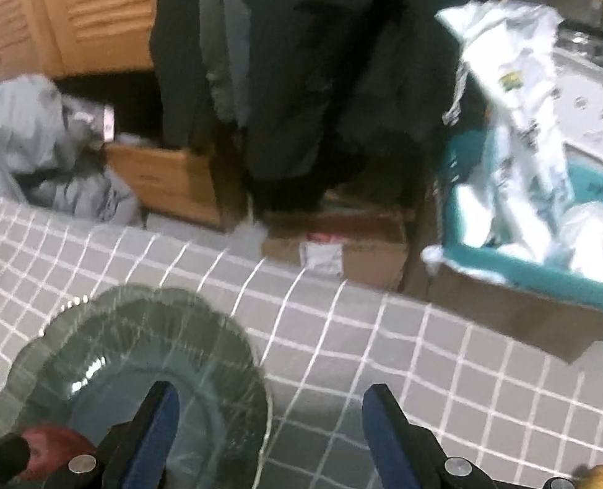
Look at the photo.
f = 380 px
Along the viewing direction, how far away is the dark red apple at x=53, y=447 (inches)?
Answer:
About 7.7 in.
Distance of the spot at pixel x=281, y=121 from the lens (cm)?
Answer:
49.2 cm, roughly.
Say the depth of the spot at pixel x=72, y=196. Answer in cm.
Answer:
75.5 cm from the camera.
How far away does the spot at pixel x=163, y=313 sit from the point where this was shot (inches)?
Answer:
It's about 12.4 in away.
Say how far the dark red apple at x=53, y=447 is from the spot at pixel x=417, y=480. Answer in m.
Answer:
0.256 m or so.
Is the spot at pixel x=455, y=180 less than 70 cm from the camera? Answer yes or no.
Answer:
Yes.
